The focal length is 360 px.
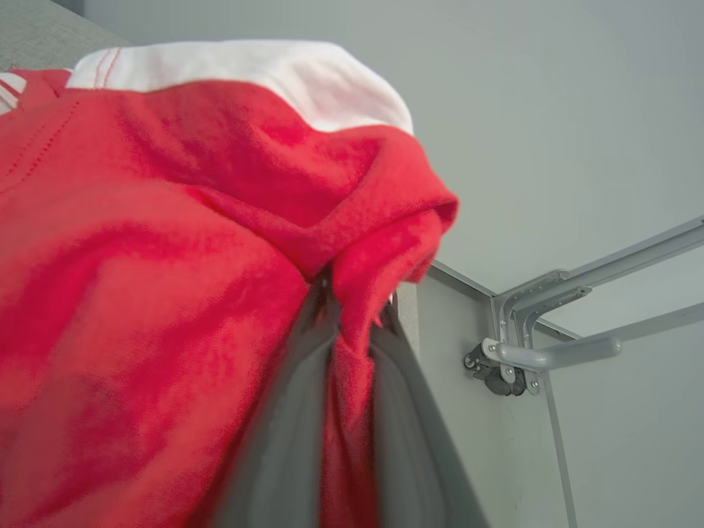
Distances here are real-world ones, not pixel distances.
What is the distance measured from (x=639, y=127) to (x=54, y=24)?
0.691 metres

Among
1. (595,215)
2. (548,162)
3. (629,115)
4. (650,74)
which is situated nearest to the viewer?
(650,74)

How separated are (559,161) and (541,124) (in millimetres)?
89

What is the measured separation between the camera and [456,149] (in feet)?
1.919

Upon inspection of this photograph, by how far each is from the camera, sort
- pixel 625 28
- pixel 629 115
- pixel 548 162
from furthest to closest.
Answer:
pixel 548 162, pixel 629 115, pixel 625 28

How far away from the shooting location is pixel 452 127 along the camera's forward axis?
1.807ft

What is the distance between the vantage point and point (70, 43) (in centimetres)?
20.5

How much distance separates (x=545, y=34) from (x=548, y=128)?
0.145 m

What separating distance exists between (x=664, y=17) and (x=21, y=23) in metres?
0.619

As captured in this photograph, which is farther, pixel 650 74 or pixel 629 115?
pixel 629 115

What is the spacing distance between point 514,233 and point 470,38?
1.392 ft

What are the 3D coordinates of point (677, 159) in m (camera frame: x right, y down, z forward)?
(0.524, -0.168, 0.558)

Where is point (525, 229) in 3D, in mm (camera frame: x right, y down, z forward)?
(357, -72, 737)

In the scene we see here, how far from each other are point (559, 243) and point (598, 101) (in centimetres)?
34.6

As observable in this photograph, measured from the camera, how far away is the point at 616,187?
622mm

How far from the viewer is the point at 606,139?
544 millimetres

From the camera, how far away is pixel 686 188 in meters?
0.588

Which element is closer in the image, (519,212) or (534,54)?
(534,54)

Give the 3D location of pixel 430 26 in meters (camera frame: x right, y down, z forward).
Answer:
(0.096, -0.295, 0.436)

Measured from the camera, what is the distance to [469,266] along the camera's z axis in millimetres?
844

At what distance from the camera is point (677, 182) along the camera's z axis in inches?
23.29

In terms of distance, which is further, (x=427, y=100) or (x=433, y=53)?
(x=427, y=100)

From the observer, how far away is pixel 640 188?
611mm
